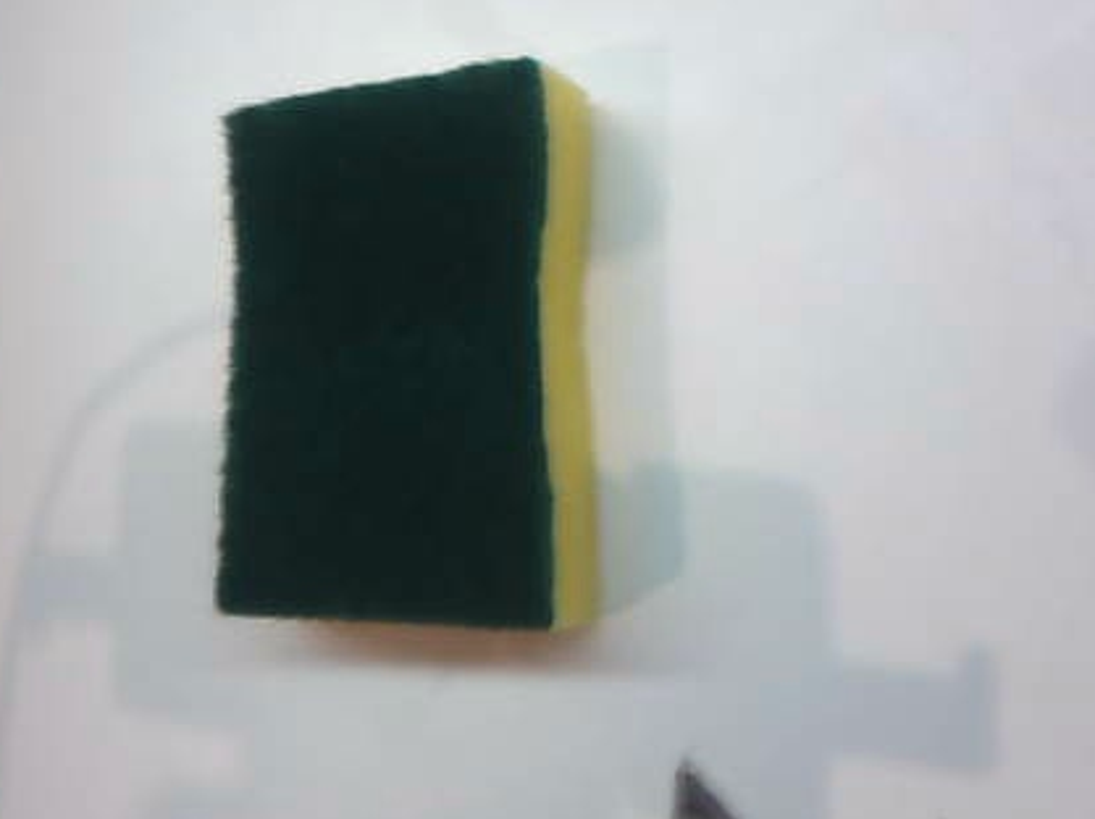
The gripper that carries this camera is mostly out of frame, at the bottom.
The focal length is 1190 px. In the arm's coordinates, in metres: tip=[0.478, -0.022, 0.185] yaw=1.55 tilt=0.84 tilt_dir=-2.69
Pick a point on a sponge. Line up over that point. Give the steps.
Sponge: pixel (408, 423)
Where the gripper would land: (747, 650)
Offset right in the picture: about -0.056 m
Offset up in the picture: about 0.041 m
Picture right, in the arm's axes = (cos(yaw), sin(yaw)) = (cos(1.55), sin(1.55)) = (0.021, 1.000)
Picture up, in the arm's axes = (-sin(yaw), cos(yaw)) = (-1.000, 0.021)
Move = offset right * picture right + offset up * picture up = -0.056 * (0.021, 1.000) + 0.041 * (-1.000, 0.021) = (-0.042, -0.055) m
Target = tip + move = (0.478, -0.022) + (-0.042, -0.055) = (0.436, -0.077) m
Length of the move = sqrt((-0.042)^2 + (-0.055)^2) = 0.069 m
Lined up to begin with (within 0.02 m)? 0.069 >= 0.02, so no
